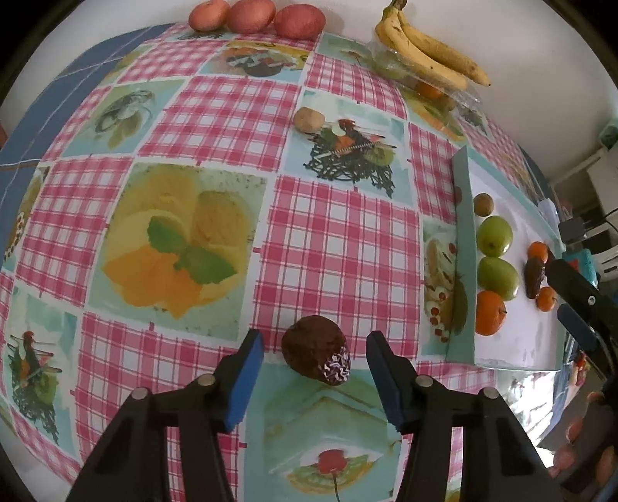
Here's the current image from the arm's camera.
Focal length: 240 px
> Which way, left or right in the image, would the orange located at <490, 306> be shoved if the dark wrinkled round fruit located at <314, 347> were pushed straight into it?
right
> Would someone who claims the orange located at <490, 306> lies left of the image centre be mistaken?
yes
